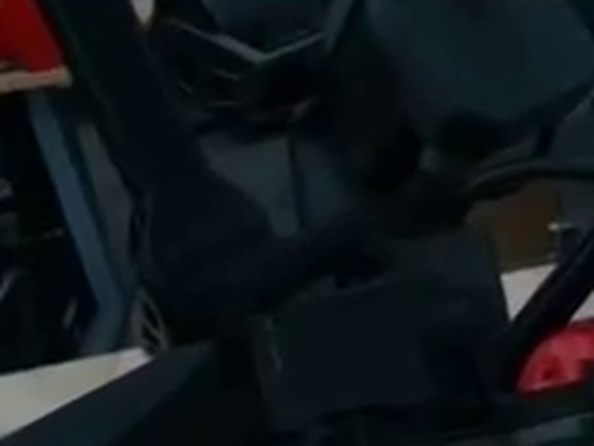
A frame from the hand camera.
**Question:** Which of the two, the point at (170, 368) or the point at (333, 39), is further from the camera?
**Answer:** the point at (333, 39)

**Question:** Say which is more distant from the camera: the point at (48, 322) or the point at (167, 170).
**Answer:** the point at (48, 322)

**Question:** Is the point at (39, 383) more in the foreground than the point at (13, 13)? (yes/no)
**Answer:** yes

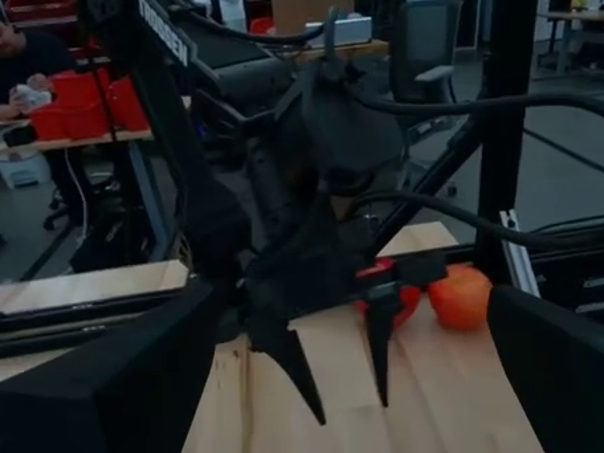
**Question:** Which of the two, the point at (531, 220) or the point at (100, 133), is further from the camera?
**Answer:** the point at (531, 220)

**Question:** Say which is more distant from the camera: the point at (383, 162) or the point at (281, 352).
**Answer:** the point at (281, 352)

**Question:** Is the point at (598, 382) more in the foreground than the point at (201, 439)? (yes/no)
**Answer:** yes

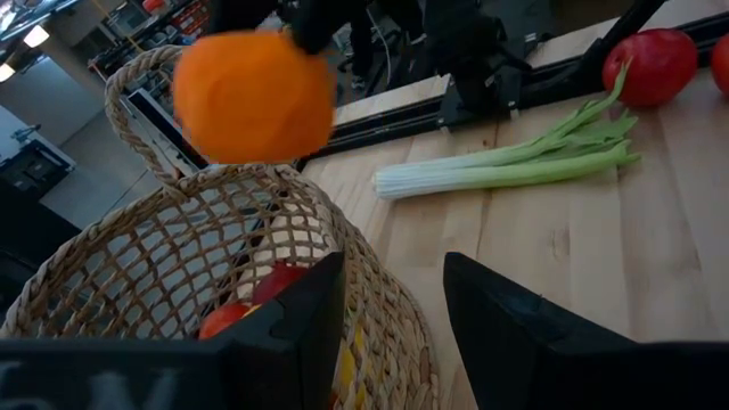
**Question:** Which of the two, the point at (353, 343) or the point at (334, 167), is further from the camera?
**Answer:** the point at (334, 167)

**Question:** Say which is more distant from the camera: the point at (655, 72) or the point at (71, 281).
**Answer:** the point at (655, 72)

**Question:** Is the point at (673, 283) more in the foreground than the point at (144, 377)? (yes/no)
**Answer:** no

